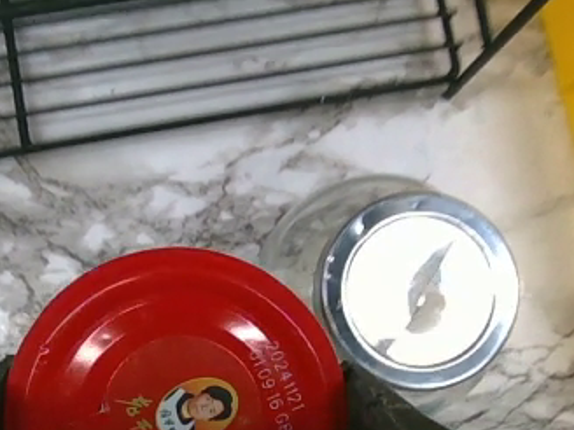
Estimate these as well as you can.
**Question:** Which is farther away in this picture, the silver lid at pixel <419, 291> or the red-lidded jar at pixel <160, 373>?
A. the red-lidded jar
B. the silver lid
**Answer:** B

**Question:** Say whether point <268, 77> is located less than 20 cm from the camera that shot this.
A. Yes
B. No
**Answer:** B

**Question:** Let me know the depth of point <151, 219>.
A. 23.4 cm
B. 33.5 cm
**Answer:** B

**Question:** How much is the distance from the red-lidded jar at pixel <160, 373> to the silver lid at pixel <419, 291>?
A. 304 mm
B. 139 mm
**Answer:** B

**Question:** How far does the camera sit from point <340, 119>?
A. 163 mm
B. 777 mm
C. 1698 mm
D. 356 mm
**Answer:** D

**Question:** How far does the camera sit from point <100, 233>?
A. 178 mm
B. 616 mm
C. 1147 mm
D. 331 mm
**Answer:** D

